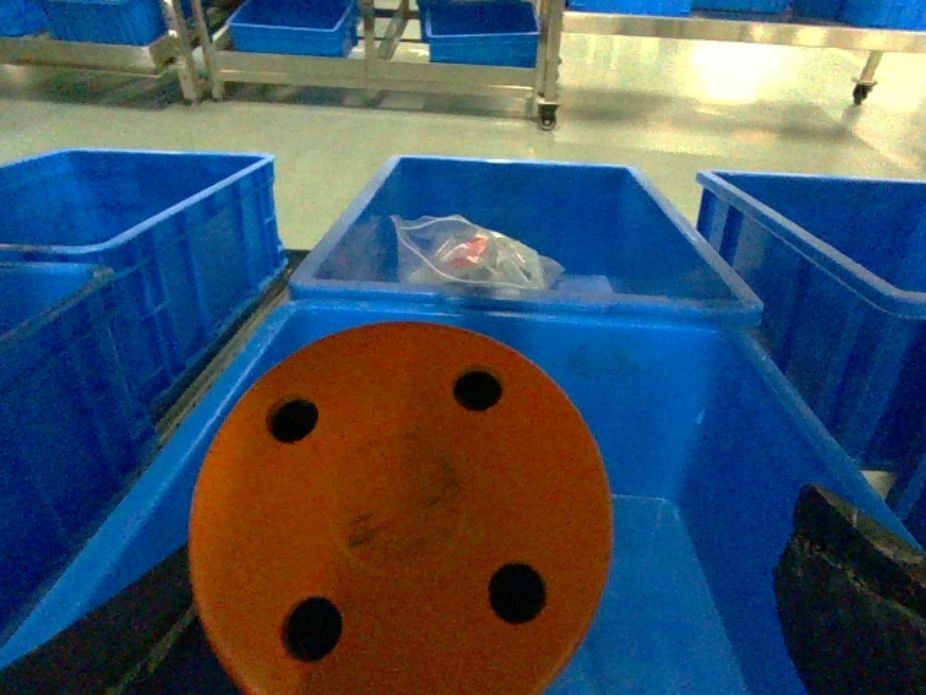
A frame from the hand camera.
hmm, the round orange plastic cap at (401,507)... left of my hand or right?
Left.
